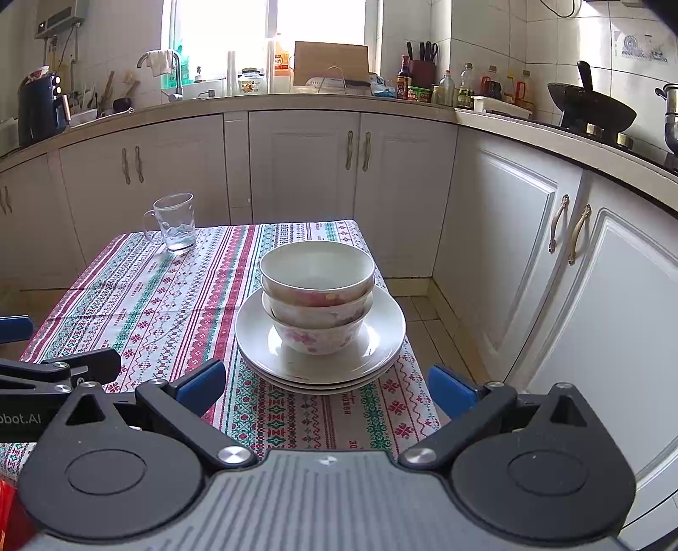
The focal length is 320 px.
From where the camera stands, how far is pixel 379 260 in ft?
4.242

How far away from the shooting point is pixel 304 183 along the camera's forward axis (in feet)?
3.547

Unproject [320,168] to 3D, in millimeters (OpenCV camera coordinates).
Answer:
(-29, -435, 1054)

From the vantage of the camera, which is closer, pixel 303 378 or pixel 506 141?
pixel 303 378

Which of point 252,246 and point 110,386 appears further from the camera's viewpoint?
point 252,246

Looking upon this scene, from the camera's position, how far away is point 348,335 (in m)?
0.296

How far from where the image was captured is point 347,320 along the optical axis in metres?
0.278

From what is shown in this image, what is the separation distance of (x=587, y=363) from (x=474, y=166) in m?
0.716

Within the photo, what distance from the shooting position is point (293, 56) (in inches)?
45.20

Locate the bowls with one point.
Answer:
(318,288)

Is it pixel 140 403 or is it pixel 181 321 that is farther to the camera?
pixel 181 321

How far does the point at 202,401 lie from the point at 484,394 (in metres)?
0.101

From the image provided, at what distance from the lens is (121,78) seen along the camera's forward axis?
3.423 feet

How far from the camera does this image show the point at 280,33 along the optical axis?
1150 millimetres

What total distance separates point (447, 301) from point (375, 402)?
3.357ft

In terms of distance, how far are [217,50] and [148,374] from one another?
156.9cm

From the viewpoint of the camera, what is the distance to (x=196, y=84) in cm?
117.3

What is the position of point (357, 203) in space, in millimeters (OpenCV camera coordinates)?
(104, -326, 1138)
